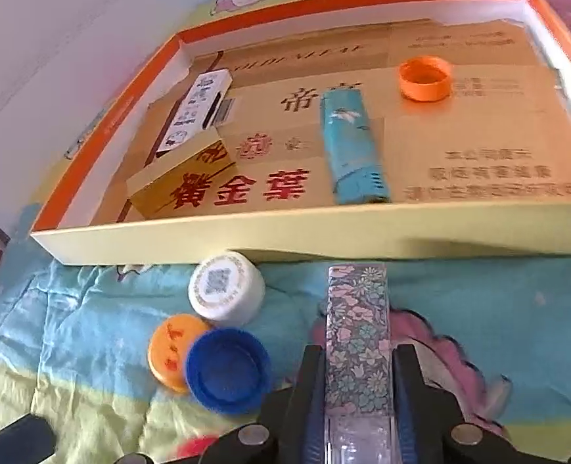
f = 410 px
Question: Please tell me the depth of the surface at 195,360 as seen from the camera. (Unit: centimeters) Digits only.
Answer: 13.1

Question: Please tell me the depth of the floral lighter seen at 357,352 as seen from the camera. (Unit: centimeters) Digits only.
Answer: 11.3

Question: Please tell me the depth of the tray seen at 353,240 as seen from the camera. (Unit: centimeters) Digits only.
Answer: 14.6

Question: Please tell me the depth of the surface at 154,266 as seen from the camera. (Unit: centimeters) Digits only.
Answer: 19.5

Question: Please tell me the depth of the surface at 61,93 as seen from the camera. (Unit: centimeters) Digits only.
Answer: 32.6

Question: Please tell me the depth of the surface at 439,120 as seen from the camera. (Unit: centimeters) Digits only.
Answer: 19.0

